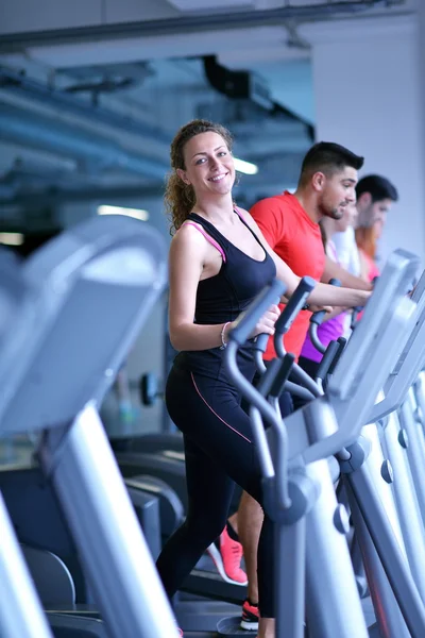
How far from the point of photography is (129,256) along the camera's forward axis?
100 centimetres

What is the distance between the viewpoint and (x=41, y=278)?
903 mm

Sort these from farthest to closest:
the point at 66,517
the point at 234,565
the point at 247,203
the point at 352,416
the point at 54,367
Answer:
the point at 247,203
the point at 234,565
the point at 352,416
the point at 66,517
the point at 54,367

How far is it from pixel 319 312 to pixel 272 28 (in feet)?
12.5

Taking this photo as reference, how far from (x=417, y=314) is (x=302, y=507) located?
700mm

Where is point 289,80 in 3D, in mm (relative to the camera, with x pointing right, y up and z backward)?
(684, 2117, -8328)

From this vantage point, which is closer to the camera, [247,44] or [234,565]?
[234,565]

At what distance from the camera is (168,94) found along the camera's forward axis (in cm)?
1138

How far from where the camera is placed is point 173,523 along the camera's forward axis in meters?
3.71

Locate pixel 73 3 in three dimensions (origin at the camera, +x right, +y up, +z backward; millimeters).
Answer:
(-898, 2040, -6078)

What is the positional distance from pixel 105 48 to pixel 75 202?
1053 cm

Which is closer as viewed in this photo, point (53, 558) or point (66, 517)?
point (66, 517)

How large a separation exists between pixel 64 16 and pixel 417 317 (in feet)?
15.5

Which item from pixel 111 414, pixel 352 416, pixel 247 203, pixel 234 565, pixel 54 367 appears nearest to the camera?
pixel 54 367

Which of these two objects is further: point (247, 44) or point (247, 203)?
point (247, 203)

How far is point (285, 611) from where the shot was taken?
154 centimetres

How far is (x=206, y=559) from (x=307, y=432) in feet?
7.80

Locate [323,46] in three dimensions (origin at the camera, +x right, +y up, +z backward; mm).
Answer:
(697, 1710, -5887)

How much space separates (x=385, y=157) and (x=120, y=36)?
1.85m

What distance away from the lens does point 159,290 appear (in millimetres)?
1103

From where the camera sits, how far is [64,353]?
3.29 feet

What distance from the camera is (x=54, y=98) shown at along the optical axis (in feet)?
25.0

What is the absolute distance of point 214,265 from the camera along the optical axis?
238cm
